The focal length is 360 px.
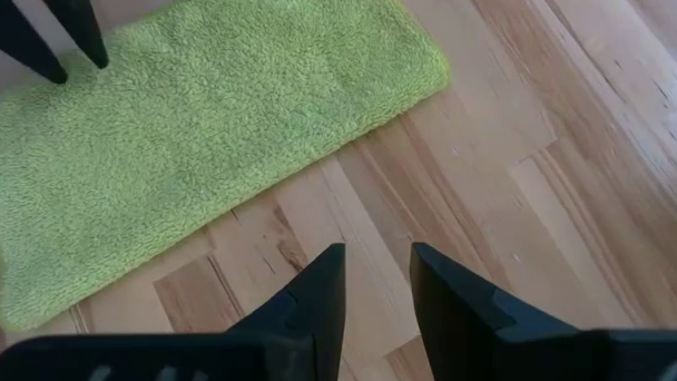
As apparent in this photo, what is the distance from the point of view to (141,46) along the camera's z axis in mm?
247

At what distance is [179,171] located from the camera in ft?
0.749

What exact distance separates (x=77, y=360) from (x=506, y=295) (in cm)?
6.8

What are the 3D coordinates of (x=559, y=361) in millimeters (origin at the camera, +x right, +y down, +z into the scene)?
(26, 20, 42)

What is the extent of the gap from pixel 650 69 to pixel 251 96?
0.259 meters

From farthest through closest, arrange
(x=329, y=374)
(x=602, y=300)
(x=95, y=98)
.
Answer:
(x=95, y=98), (x=602, y=300), (x=329, y=374)

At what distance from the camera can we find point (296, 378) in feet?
0.151

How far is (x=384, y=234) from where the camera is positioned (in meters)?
0.214

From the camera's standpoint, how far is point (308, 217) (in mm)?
218

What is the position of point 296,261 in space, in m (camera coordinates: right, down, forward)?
(-0.024, 0.042, 0.213)

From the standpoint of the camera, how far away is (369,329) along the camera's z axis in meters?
0.203

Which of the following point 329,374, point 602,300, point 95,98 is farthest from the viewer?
point 95,98

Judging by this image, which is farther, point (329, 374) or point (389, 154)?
point (389, 154)

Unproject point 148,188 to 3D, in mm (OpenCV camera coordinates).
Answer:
(-118, -1, 227)

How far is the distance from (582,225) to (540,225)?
25mm

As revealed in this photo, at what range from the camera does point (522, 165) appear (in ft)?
0.715

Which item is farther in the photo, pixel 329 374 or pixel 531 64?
pixel 531 64

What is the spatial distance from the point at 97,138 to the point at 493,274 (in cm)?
26.1

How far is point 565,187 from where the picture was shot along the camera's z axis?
0.214m

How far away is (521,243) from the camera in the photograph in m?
0.208

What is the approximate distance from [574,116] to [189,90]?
0.247 metres

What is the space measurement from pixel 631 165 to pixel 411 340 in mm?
171
